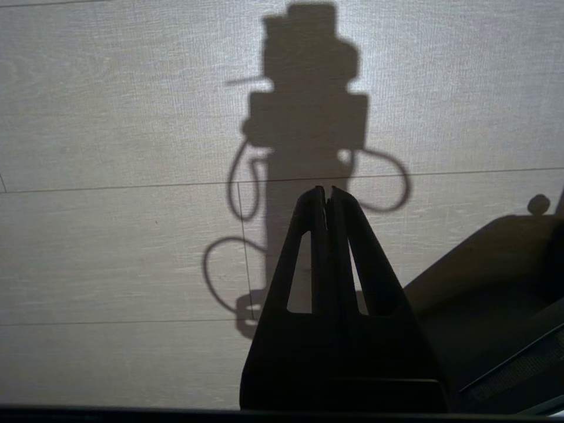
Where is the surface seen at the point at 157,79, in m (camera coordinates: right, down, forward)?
(-0.134, -0.143, 0.414)

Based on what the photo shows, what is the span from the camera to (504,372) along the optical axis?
0.297 m

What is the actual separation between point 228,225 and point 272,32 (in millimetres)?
225

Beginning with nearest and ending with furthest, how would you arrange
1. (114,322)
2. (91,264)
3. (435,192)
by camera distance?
1. (435,192)
2. (91,264)
3. (114,322)

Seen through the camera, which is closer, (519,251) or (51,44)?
(51,44)

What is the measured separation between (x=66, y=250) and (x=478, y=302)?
1.760 ft

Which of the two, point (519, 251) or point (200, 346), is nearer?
point (519, 251)

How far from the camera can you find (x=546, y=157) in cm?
42.6

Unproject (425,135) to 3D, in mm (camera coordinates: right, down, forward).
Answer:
(161, -86, 424)

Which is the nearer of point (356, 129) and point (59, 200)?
point (356, 129)

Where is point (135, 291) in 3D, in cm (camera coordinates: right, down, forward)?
(-19.8, 10.8, 51.8)

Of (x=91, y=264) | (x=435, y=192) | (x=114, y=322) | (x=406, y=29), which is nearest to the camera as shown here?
(x=406, y=29)

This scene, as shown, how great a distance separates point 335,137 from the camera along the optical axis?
0.429m

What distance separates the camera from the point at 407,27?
1.262ft

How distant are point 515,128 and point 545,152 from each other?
0.157ft

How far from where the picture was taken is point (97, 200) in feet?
1.544

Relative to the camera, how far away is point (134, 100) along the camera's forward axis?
0.424 m

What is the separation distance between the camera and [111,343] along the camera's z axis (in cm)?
55.5

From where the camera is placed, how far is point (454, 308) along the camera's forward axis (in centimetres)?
48.4

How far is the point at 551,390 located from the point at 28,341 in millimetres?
643

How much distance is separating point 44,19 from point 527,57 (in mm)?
503

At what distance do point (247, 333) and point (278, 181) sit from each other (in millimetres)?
229

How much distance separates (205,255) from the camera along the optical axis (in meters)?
0.491
